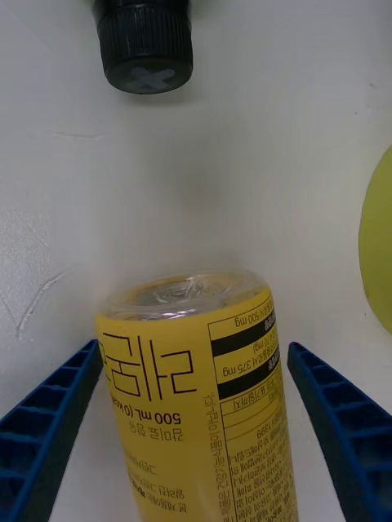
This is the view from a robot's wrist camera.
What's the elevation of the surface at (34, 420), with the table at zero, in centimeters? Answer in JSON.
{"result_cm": 3.8}
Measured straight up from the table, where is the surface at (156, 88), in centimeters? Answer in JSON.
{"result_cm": 2.7}
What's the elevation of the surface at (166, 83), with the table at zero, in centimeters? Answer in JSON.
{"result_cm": 3.1}
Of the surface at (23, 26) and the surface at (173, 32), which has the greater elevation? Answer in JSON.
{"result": "surface at (173, 32)"}
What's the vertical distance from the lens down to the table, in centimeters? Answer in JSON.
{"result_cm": 14.2}
